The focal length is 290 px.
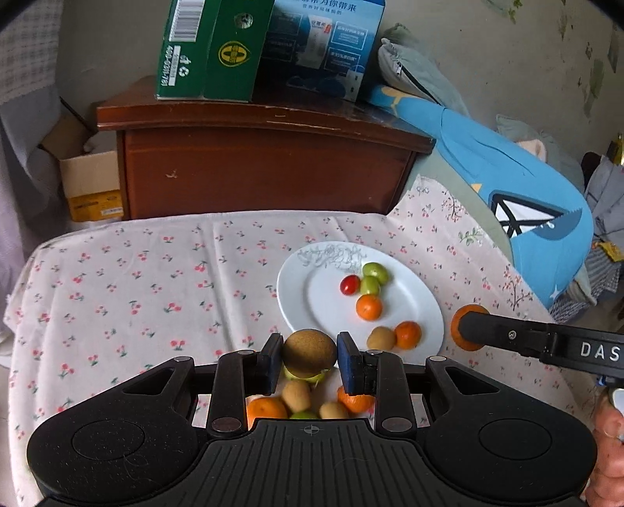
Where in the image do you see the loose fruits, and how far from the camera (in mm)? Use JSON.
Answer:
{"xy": [296, 394], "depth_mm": 218}

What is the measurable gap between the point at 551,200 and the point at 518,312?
0.156m

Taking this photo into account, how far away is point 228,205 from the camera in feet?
1.303

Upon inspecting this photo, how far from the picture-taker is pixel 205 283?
30.7cm

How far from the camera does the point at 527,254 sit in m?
0.305

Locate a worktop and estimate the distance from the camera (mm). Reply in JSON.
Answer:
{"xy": [117, 296], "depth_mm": 260}

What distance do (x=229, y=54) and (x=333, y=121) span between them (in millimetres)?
160

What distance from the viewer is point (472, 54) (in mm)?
699

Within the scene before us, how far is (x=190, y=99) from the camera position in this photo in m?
0.266

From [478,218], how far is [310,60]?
438mm

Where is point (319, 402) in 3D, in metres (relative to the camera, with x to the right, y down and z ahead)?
(0.006, 0.117, 0.236)

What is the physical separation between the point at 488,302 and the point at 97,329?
486 mm

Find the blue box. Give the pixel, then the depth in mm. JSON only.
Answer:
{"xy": [324, 43], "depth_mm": 450}

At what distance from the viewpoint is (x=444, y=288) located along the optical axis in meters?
0.408

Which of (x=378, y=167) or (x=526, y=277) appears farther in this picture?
(x=378, y=167)

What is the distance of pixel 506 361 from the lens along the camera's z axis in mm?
314

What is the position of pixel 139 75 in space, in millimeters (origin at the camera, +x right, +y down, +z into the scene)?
(-418, -469, 493)

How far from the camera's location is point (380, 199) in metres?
0.498

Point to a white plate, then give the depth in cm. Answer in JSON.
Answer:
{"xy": [296, 289], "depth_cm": 32.1}

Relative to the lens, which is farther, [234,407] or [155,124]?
[155,124]

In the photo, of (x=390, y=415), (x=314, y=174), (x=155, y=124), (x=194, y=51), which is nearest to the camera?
(x=390, y=415)

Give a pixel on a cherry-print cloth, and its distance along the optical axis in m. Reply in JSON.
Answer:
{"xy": [242, 250], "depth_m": 0.359}
